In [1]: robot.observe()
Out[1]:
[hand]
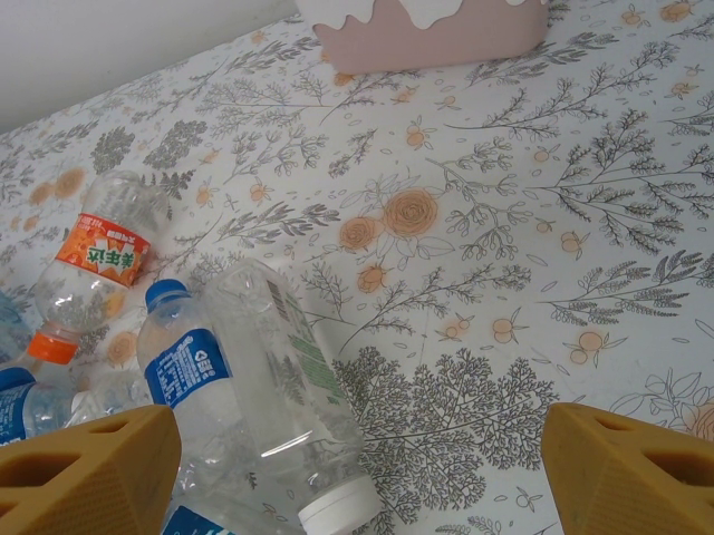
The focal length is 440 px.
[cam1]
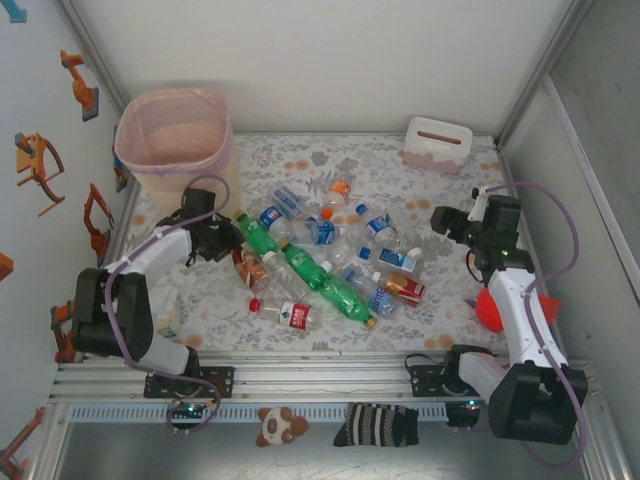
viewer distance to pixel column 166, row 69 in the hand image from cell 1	50 centimetres
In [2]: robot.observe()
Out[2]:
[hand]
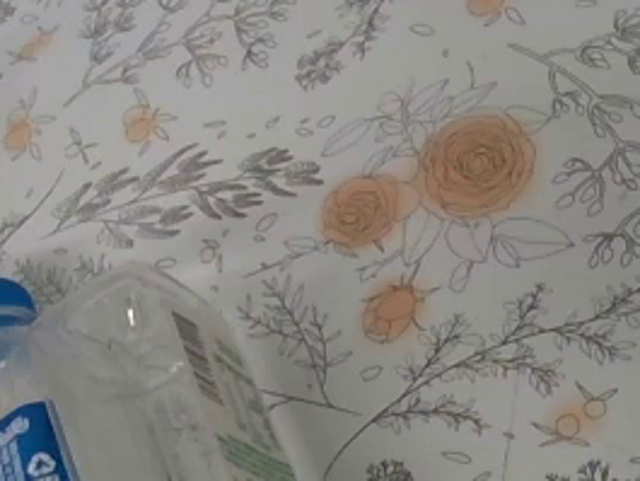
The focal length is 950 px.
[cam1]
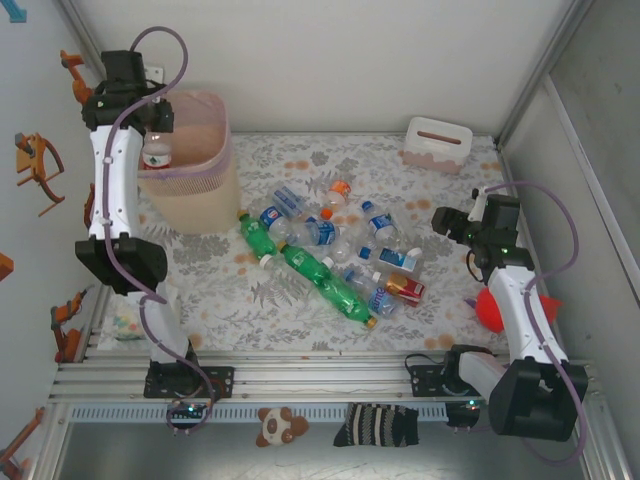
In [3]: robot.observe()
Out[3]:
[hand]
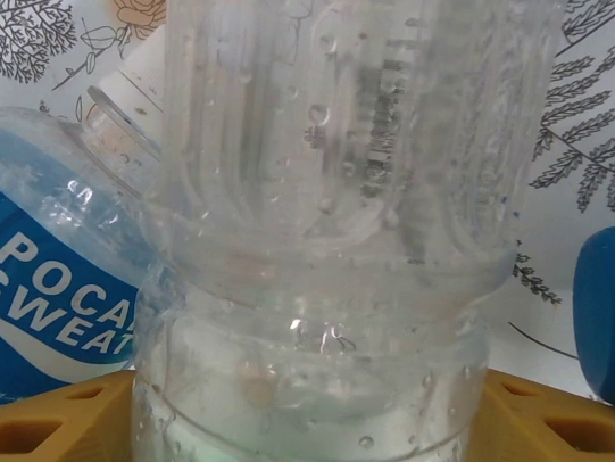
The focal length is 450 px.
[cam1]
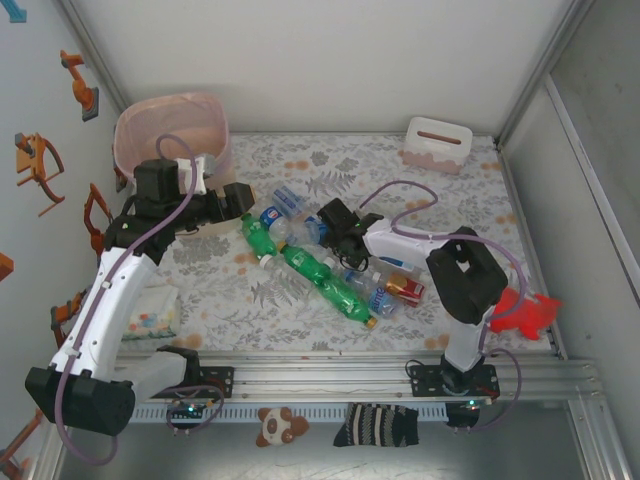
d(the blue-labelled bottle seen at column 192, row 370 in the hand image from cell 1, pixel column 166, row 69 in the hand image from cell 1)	39 centimetres
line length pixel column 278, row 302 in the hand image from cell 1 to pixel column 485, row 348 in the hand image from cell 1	13 centimetres
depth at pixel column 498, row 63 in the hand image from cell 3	10 centimetres
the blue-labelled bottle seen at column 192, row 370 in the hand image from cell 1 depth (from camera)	26 centimetres
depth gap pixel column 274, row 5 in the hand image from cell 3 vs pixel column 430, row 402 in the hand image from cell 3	3 centimetres
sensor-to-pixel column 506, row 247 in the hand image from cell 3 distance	10 centimetres
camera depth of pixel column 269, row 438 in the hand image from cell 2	28 centimetres
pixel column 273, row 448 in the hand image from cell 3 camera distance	7 centimetres
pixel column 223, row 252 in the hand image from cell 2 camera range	33 centimetres
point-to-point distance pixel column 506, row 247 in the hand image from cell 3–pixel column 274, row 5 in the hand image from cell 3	8 centimetres
